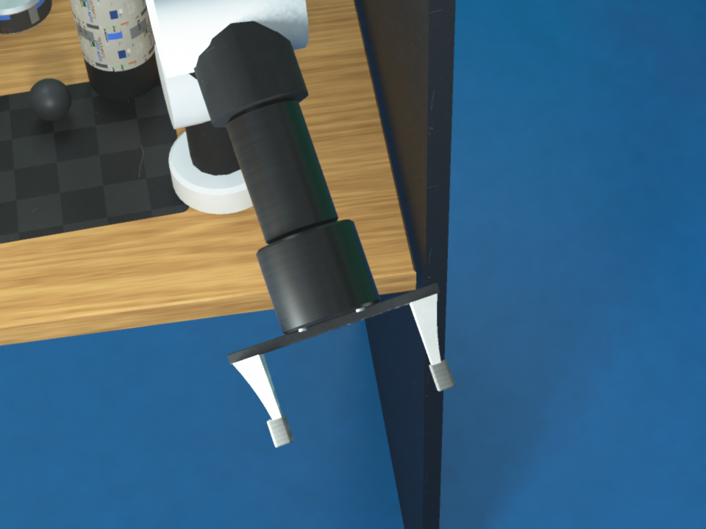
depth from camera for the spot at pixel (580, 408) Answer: about 2.04 m
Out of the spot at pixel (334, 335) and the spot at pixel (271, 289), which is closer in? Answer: the spot at pixel (271, 289)
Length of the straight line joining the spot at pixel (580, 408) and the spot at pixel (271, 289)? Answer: about 1.31 m
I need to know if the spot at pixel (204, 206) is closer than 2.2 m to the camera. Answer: yes
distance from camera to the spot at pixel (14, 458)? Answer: about 2.02 m
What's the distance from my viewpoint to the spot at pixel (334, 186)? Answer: about 1.38 m
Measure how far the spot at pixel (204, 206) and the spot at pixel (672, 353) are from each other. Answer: about 0.99 m
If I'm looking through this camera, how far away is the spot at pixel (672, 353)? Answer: about 2.10 m
